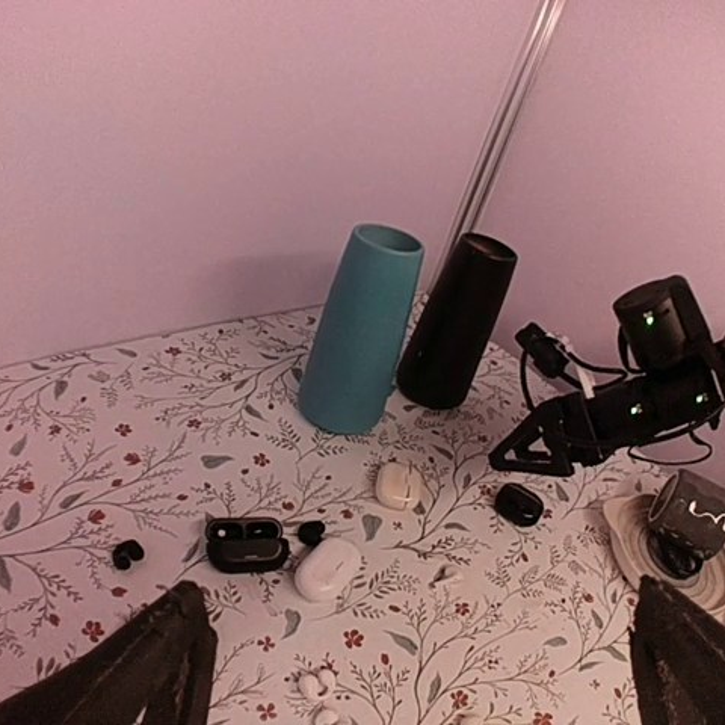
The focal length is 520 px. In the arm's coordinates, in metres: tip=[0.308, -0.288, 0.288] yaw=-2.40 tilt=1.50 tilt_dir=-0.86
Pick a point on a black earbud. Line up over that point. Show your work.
Black earbud: at (311, 530)
Going straight down, the gripper lands: below the picture
Gap right in the picture ≈ -0.006 m
Gap up in the picture ≈ 0.235 m
Picture right, in the arm's axes = (cos(yaw), sin(yaw)) = (cos(-2.40), sin(-2.40)) = (-0.737, -0.675)
Picture up, in the arm's axes = (-sin(yaw), cos(yaw)) = (0.675, -0.737)
Move = gap right × picture right + gap up × picture up = -0.006 × (-0.737, -0.675) + 0.235 × (0.675, -0.737) = (0.163, -0.169) m
New position = tip + move = (0.308, -0.288) + (0.163, -0.169) = (0.471, -0.457) m
Length of the move = √(0.163² + (-0.169)²) = 0.235 m
Lined up before the move (within 0.02 m)? 0.235 ≥ 0.02, so no
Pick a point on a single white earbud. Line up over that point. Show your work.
Single white earbud: at (446, 576)
Going straight down, the gripper lands: below the picture
Gap right in the picture ≈ 0.121 m
Gap up in the picture ≈ 0.222 m
Picture right, in the arm's axes = (cos(yaw), sin(yaw)) = (cos(-2.40), sin(-2.40)) = (-0.737, -0.675)
Picture up, in the arm's axes = (-sin(yaw), cos(yaw)) = (0.675, -0.737)
Move = gap right × picture right + gap up × picture up = 0.121 × (-0.737, -0.675) + 0.222 × (0.675, -0.737) = (0.061, -0.245) m
New position = tip + move = (0.308, -0.288) + (0.061, -0.245) = (0.369, -0.533) m
Length of the move = √(0.061² + (-0.245)²) = 0.252 m
Lined up before the move (within 0.02 m)? 0.252 ≥ 0.02, so no
